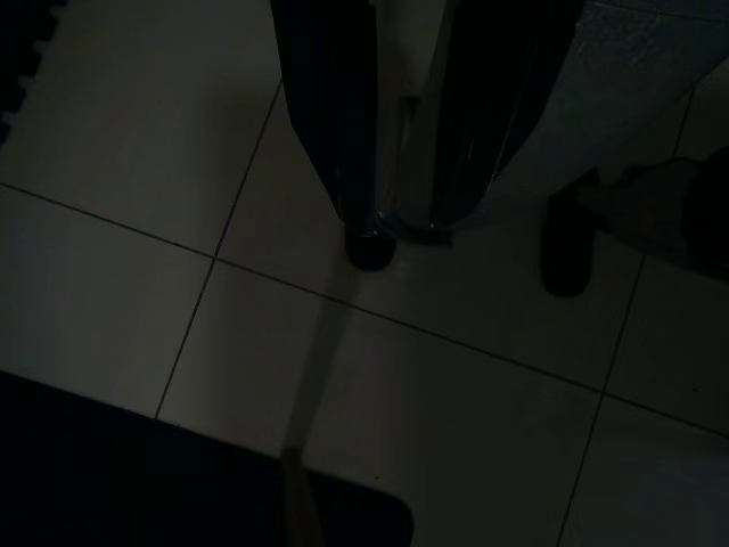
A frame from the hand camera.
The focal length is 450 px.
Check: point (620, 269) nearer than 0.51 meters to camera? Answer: nope
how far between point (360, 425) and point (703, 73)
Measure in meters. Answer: 0.582 meters
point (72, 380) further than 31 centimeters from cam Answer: yep
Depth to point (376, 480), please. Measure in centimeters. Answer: 63.5 centimeters
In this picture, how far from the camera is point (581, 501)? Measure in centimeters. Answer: 65.2 centimeters
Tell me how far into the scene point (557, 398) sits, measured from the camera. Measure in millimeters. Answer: 653 millimeters
